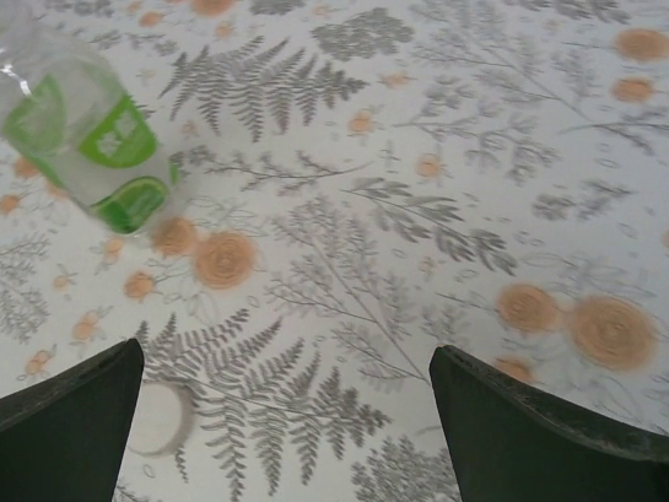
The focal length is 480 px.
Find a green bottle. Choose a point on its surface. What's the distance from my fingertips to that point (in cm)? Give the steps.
Where the fingertips would meet: pixel (285, 354), depth ~ 14.9 cm
Green bottle: pixel (81, 129), depth ~ 22.9 cm
Ahead = object depth - fingertip depth = 22.9 - 14.9 = 8.0 cm
Right of the fingertips ~ -9.8 cm
Down from the fingertips ~ -9.7 cm
Straight-line distance = sqrt(ahead**2 + right**2 + down**2) = sqrt(8.0**2 + (-9.8)**2 + (-9.7)**2) = 15.9 cm
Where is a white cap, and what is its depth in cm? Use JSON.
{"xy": [160, 419], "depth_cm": 26.9}
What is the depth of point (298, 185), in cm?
31.3
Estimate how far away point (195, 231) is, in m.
0.32
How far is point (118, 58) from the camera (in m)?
0.40
